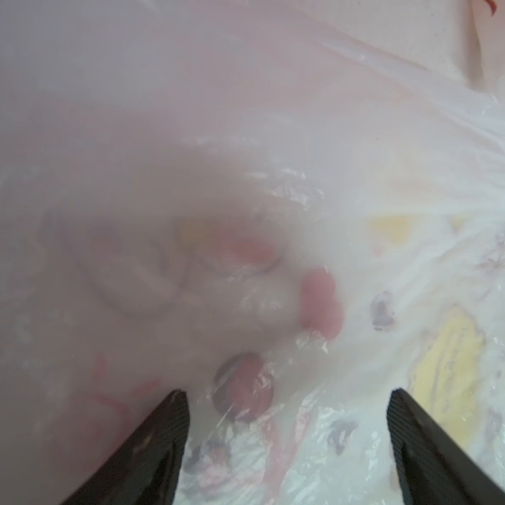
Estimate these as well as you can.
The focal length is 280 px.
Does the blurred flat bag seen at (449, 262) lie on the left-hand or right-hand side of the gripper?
right

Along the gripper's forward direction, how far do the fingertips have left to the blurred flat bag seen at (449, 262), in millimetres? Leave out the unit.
73

